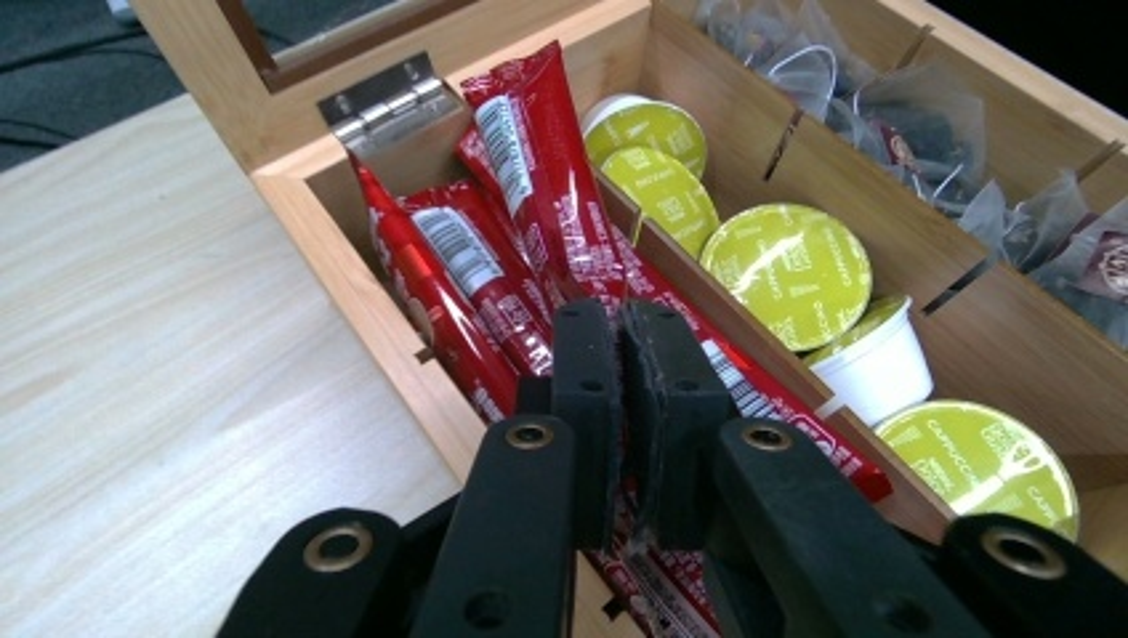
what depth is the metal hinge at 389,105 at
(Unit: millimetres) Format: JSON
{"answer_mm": 178}

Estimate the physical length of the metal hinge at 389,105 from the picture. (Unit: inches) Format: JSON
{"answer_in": 1.4}

